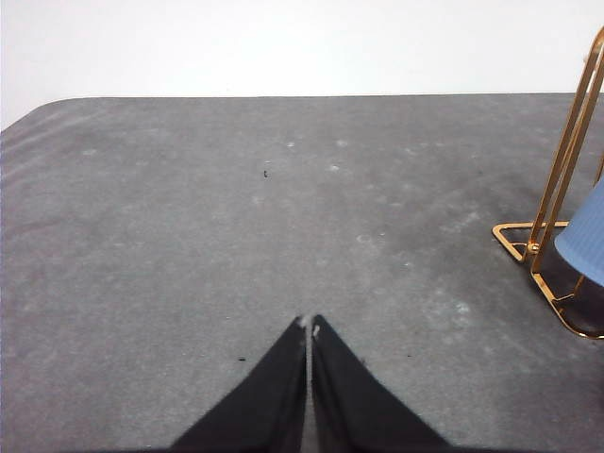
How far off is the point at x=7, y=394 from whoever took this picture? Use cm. 23.8 cm
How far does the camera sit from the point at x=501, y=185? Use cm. 44.4 cm
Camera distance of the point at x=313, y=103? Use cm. 66.5 cm
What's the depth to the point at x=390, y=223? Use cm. 38.3 cm
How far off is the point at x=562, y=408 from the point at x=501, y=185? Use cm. 26.2 cm
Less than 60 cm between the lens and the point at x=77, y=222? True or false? true
